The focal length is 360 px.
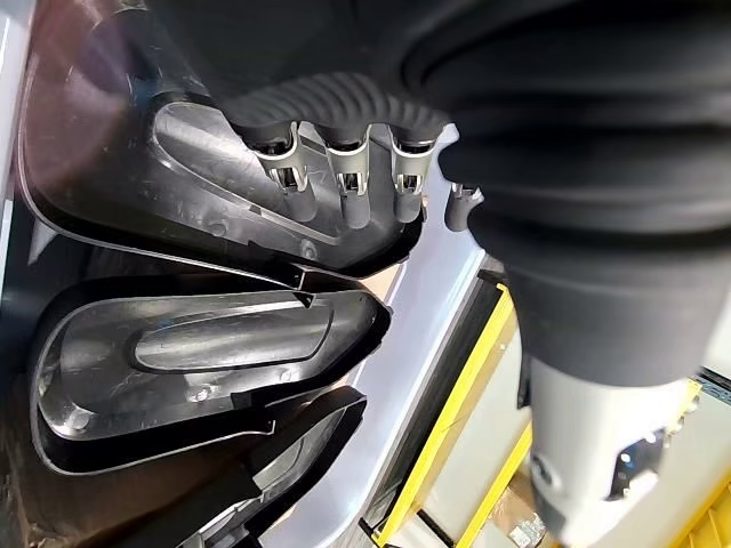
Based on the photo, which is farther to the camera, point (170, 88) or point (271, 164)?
point (170, 88)

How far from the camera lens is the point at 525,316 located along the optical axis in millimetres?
66

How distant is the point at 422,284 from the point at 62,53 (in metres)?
0.334

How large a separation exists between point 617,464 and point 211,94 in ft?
0.384

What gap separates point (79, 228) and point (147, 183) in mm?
47

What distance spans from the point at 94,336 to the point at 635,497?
251mm

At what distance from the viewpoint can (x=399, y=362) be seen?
1.392 feet

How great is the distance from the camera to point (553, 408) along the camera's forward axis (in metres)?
0.068

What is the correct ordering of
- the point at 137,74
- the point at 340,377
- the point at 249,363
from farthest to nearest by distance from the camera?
the point at 340,377, the point at 249,363, the point at 137,74

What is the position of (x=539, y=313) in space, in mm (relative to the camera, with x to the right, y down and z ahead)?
(29, 3, 62)

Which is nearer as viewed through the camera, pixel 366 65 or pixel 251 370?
pixel 366 65

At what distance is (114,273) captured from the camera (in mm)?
198

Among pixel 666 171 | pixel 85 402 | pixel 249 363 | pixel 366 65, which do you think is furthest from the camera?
pixel 249 363

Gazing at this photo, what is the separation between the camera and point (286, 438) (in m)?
0.312

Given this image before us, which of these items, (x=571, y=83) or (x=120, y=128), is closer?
(x=571, y=83)

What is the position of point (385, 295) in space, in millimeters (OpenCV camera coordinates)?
(14, 1, 405)

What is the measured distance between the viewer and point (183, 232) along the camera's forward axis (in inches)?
8.60

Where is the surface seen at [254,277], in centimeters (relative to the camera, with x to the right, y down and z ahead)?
(-7.6, -1.1, 22.7)

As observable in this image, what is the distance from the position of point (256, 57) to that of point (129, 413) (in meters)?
0.254

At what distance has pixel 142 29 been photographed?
170mm

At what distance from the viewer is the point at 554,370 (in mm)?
64

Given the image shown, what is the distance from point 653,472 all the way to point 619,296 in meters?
0.040

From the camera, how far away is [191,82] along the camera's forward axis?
0.635 ft
